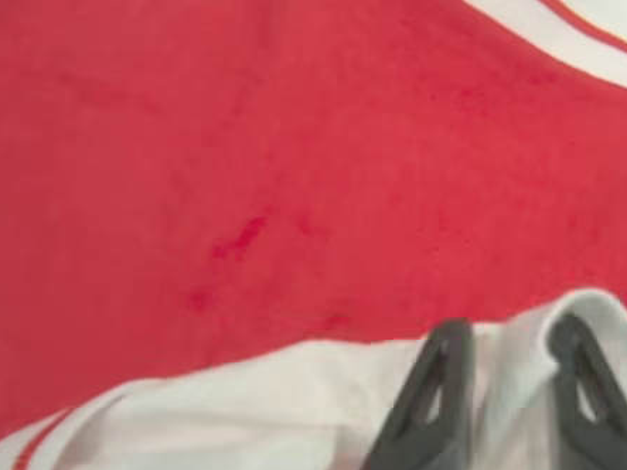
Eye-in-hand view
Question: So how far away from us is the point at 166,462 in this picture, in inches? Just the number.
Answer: 5.3

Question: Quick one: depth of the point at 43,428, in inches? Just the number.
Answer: 5.9

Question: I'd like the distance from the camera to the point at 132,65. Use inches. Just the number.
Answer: 7.5

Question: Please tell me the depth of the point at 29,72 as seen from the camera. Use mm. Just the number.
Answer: 192

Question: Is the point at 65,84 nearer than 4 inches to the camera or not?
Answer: no

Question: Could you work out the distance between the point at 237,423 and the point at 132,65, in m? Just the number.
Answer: 0.099

